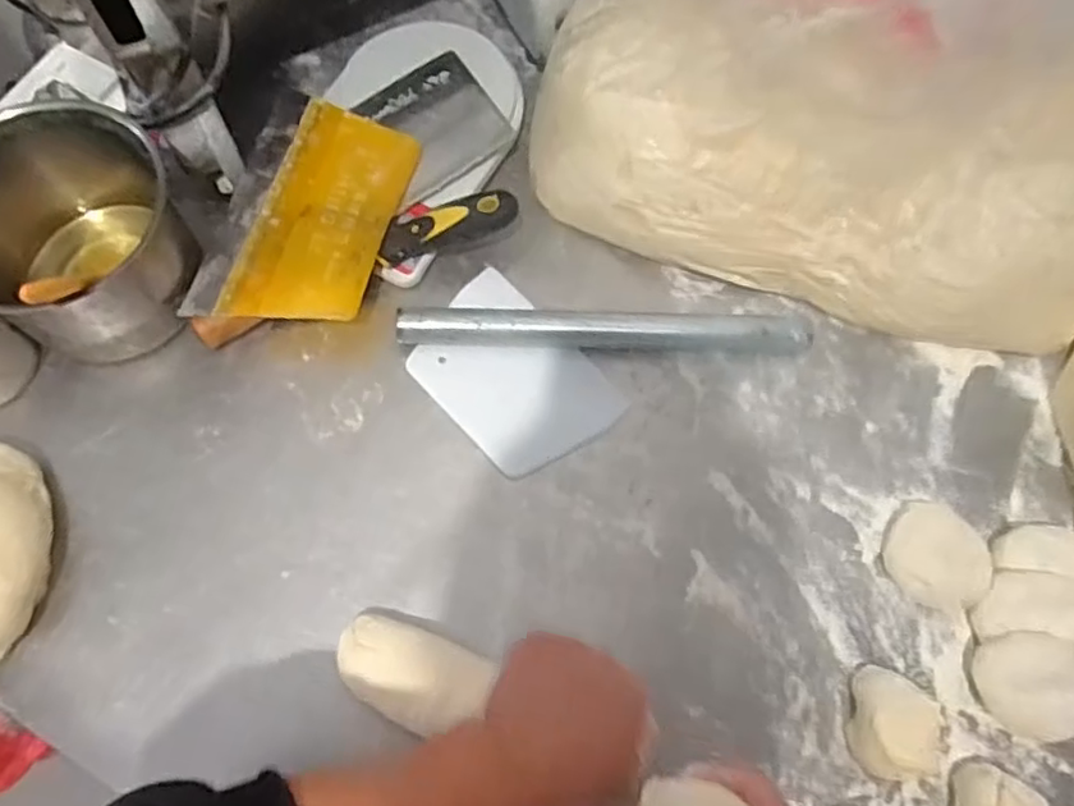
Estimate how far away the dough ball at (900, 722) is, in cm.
44.8
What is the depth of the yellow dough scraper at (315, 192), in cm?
54.9
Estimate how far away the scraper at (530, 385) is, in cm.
54.2
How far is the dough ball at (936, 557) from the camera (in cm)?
48.7
